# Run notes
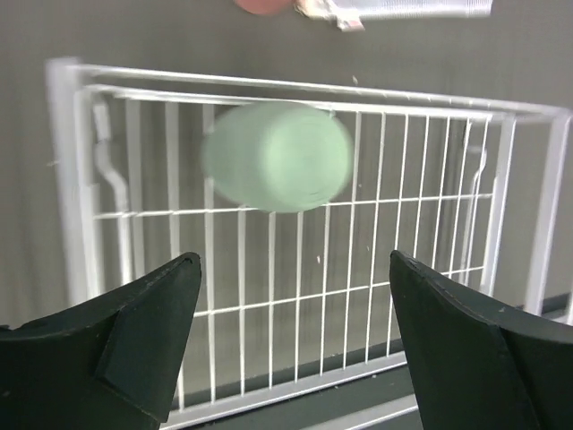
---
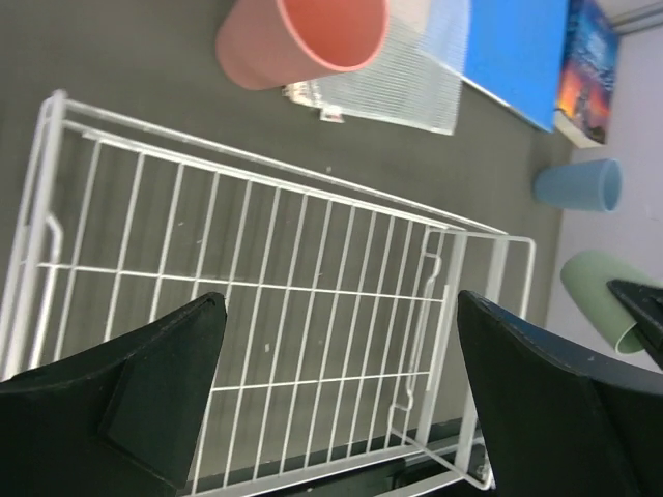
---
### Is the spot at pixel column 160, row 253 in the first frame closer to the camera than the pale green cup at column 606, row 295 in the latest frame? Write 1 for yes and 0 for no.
1

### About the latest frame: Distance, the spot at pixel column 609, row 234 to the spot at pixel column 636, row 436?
About 770 mm.

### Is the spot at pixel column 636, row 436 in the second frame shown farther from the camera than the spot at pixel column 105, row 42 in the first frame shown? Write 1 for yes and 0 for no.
0

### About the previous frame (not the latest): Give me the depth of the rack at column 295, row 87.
About 326 mm.

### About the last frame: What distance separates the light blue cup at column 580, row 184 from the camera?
About 583 mm.

